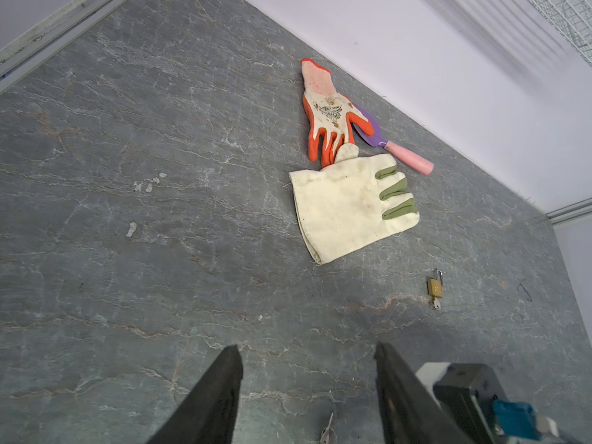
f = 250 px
Q1. Which direction, right or left, do you sweep the orange glove at (332, 113) to get it farther from the gripper, as the camera sees it?
A1. right

Q2. Seen from the wrist camera, if the beige glove at (354, 202) were carried over to a box held by the gripper, which way would the beige glove at (354, 202) move, left or right?
A2. left

